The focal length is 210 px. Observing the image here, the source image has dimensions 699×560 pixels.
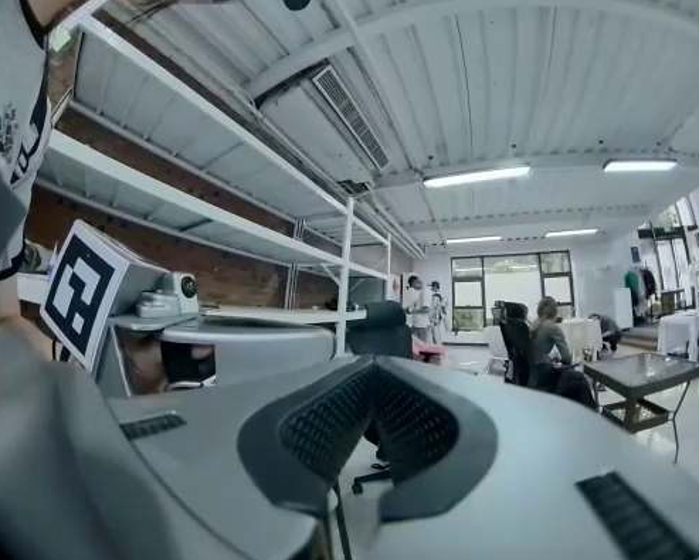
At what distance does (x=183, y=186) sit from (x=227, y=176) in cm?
28.1

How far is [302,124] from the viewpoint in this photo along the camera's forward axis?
1.489 metres

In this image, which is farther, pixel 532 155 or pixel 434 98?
pixel 532 155

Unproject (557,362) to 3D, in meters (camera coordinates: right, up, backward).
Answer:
(1.497, -0.674, -1.136)

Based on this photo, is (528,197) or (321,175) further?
(528,197)

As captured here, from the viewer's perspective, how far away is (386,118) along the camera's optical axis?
5.325 feet

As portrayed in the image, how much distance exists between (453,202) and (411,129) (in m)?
1.685

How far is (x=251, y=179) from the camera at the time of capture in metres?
1.221

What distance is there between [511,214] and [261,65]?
13.733 ft

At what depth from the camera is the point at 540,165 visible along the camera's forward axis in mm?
1593

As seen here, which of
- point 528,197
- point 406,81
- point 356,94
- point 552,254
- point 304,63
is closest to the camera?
point 304,63

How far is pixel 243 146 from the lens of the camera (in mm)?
899

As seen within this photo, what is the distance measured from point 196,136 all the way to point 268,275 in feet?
3.658

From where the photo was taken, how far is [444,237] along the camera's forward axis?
405.0 cm

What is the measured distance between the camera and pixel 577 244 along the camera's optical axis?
10.332 ft

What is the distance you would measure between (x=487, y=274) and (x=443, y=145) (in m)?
3.386

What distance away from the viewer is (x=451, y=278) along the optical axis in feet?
14.520

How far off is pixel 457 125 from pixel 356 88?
0.999 m

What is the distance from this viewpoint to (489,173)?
1681 mm

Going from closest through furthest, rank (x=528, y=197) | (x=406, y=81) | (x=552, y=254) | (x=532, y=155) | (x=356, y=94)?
(x=406, y=81) < (x=356, y=94) < (x=532, y=155) < (x=528, y=197) < (x=552, y=254)

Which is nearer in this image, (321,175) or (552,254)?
(321,175)

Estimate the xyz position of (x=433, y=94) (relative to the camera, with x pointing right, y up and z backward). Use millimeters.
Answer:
(640, 1491, -1268)

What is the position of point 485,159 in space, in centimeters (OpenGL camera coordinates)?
(154.1, 136.0, -191.9)
